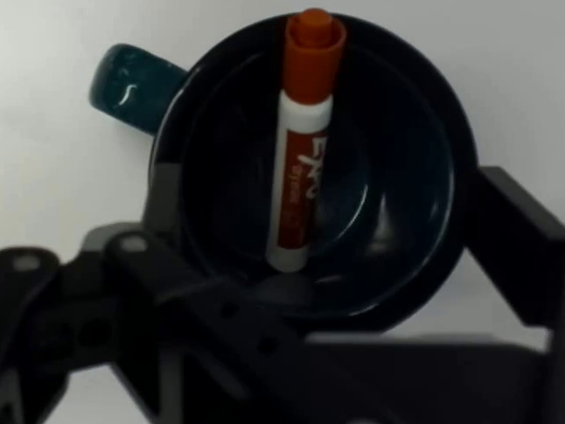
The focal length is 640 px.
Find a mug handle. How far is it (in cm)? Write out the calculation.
Position in the image: (135, 89)
Edge pixels: (118, 119), (151, 53)
Size in the image = √((151 − 118)² + (119 − 53)²) = 74 px
Physical size ≈ 2.5 cm
Distance from the camera = focal length × physical size / size in the image = 640 × 2.5 / 74 = 21.6 cm
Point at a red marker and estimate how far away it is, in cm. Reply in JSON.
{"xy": [302, 157], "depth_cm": 21.0}
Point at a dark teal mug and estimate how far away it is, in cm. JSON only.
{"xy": [418, 200], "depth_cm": 21.6}
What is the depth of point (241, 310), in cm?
9.4
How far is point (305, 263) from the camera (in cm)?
25.5
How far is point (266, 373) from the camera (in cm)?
8.0
